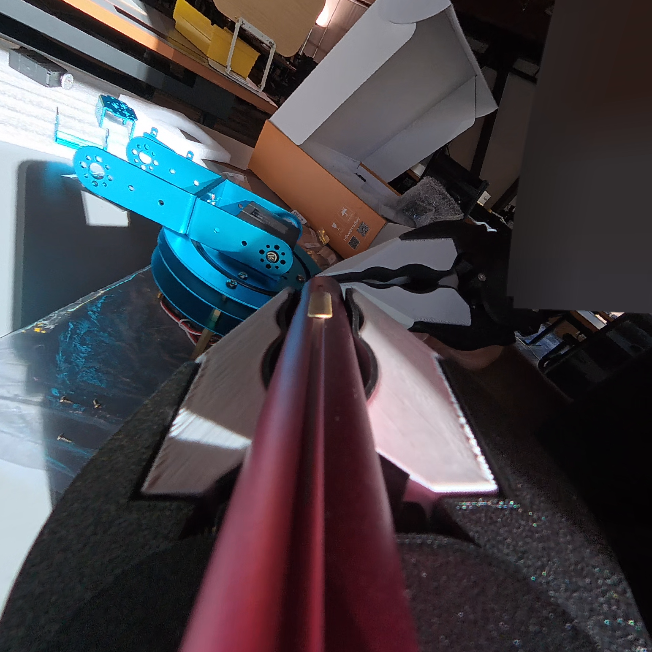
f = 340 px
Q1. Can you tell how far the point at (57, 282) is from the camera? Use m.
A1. It's 0.226 m away.

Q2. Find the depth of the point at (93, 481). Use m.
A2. Its depth is about 0.064 m.

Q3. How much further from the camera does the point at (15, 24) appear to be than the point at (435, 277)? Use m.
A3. By about 0.869 m.

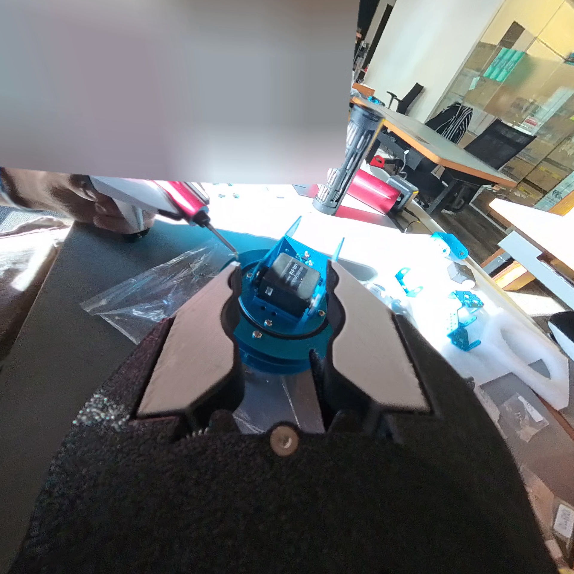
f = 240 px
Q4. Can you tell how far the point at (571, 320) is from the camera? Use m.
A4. It's 1.182 m away.

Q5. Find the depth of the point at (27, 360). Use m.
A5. Its depth is about 0.188 m.

